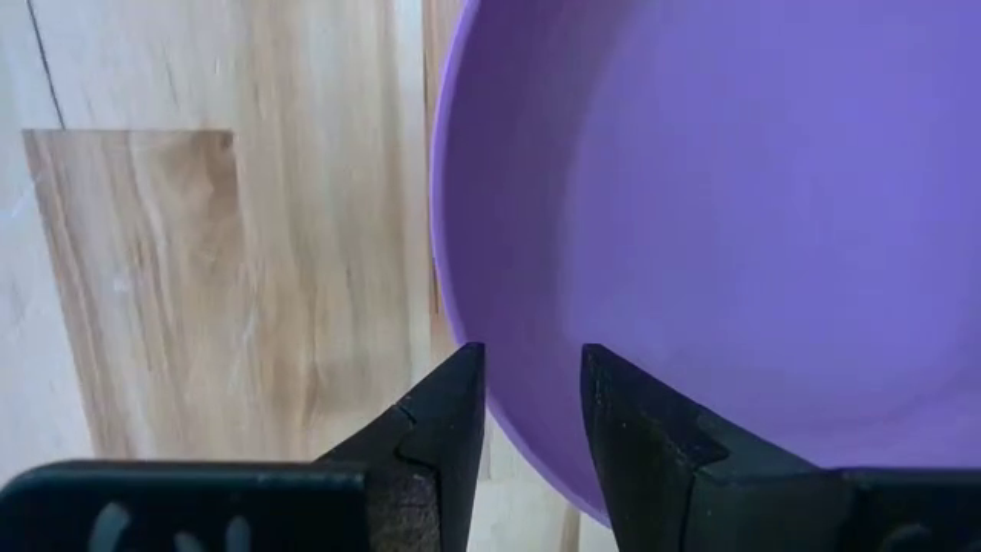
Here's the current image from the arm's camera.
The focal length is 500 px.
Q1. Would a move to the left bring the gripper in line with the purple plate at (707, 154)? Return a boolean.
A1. false

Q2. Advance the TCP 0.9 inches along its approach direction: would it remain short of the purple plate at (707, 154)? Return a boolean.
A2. true

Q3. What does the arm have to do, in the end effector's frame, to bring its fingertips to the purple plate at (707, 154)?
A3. right: 1.9 inches / up: 1.6 inches / forward: 1.7 inches

